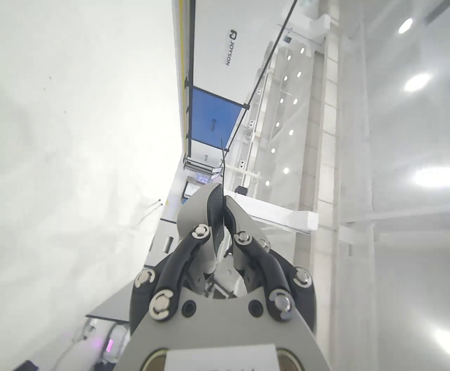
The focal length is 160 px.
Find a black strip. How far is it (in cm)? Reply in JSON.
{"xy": [241, 117], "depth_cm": 259.0}
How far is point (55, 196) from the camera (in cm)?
17.4
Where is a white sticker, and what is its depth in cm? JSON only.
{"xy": [252, 357], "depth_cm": 4.9}
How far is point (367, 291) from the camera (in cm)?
222.6
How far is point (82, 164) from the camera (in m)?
0.20
